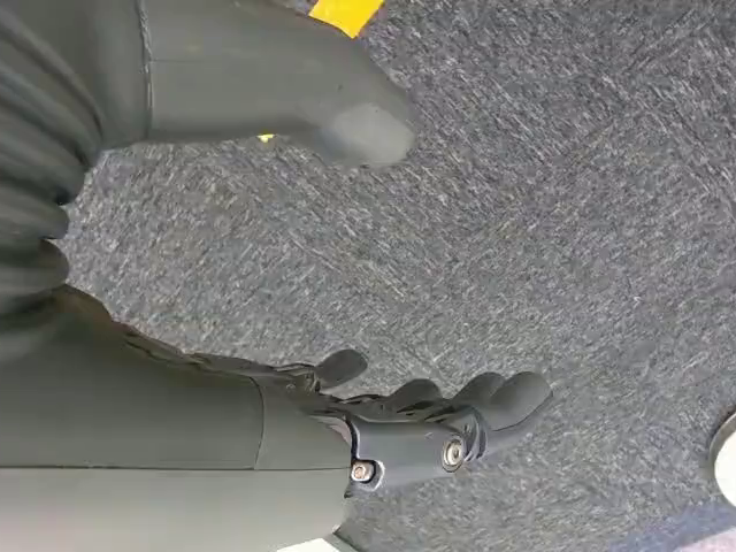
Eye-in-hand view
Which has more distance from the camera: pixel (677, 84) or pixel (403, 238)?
Pixel (403, 238)
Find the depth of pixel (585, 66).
576 mm
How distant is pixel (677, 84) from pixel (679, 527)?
793 mm
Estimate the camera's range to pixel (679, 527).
867 mm
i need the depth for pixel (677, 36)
539 mm
